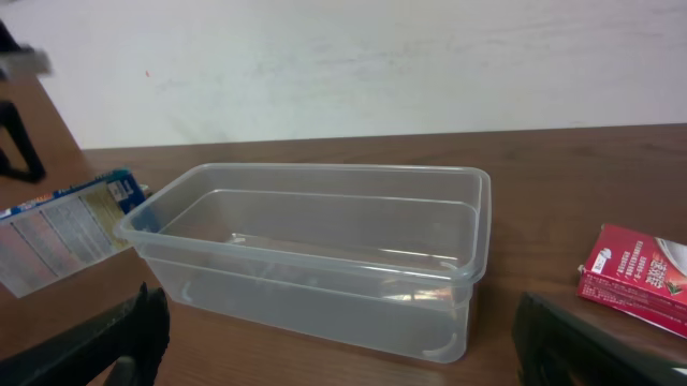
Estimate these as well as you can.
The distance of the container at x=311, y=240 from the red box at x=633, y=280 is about 28.5 centimetres.
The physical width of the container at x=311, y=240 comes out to 15.5 centimetres.
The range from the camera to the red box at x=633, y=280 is 24.6 centimetres.
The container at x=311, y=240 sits 39.6 centimetres from the camera.
